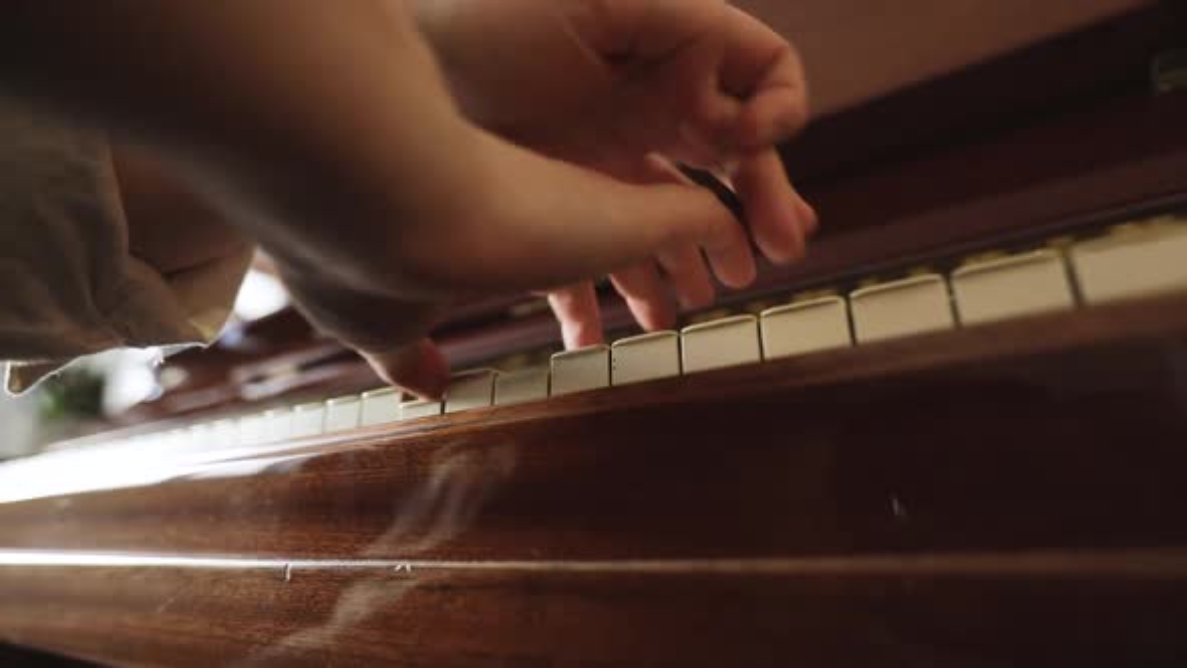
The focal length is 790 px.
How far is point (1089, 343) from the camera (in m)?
0.122
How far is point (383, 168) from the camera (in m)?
0.107
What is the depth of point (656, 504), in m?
0.157
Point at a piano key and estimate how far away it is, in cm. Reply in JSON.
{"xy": [1012, 286], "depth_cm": 13.7}
